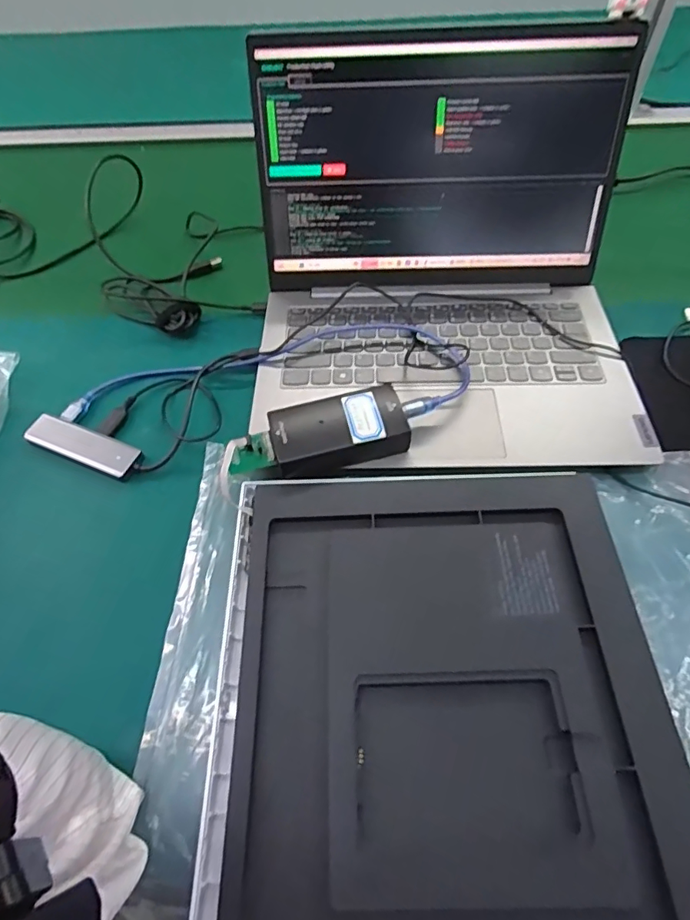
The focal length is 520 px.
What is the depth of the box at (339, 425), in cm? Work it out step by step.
Edge pixels: (272, 449), (407, 417)
Real size: about 10.6 cm
Size in the image = sqrt((407 - 272)^2 + (449 - 417)^2) = 139 px
Depth = focal length * real size / size in the image = 520 * 10.6 / 139 = 39.7 cm
